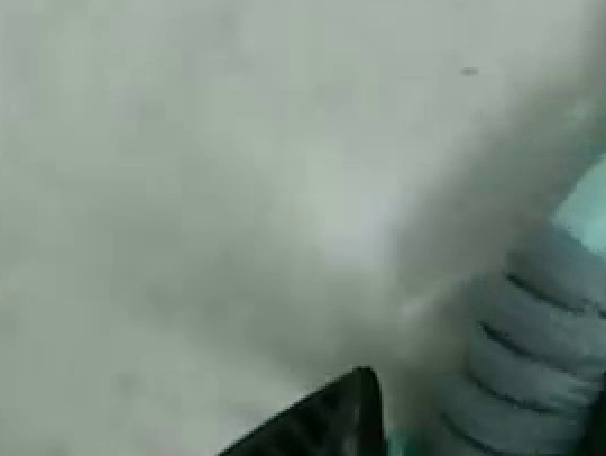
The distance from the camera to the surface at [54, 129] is 0.125 m.
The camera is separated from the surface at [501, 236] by 0.122 m.
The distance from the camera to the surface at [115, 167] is 0.126 m.
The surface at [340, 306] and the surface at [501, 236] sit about 0.022 m from each other.
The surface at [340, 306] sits 0.128 m from the camera.
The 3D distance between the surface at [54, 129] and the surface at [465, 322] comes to 0.054 m.
